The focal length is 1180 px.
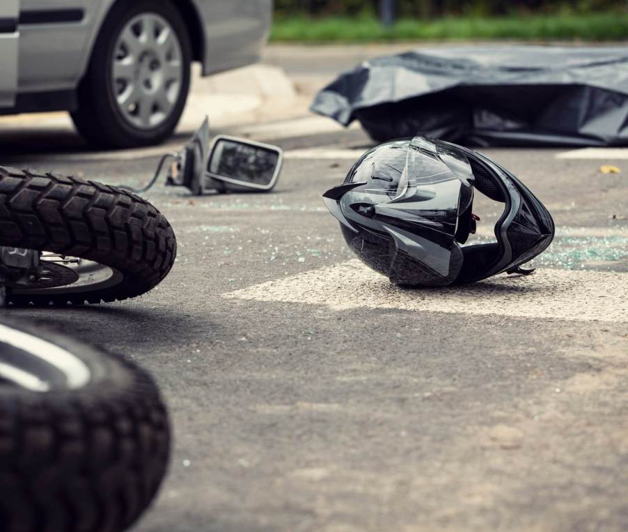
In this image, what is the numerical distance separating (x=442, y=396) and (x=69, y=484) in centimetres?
116

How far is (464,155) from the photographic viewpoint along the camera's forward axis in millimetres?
3510

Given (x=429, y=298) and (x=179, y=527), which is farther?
(x=429, y=298)

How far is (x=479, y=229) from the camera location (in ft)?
15.3

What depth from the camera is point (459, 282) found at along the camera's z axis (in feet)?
12.1

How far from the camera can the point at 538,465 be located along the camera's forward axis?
215 centimetres

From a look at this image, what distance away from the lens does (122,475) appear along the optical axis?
65.4 inches

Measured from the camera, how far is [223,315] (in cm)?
337

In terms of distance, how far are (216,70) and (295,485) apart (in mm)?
6380

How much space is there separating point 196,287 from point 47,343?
1.84 meters

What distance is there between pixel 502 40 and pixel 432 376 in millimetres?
17609

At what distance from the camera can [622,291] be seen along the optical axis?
3.56 m

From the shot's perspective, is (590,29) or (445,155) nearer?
(445,155)

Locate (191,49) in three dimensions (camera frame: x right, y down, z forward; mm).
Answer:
(-854, -1513, 8219)

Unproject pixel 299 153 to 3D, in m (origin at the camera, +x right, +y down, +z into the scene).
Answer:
(-0.09, -0.71, 7.44)

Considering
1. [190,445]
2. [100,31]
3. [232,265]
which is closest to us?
[190,445]

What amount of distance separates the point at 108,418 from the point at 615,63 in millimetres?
6340

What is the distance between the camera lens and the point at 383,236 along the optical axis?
3475mm

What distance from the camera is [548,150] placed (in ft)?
23.8

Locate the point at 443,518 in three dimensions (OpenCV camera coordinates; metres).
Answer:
(0.21, 0.41, 1.93)

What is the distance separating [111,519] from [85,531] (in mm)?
46

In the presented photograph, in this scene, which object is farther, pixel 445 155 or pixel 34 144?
pixel 34 144

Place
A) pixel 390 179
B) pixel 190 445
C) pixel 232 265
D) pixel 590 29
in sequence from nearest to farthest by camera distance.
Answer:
1. pixel 190 445
2. pixel 390 179
3. pixel 232 265
4. pixel 590 29
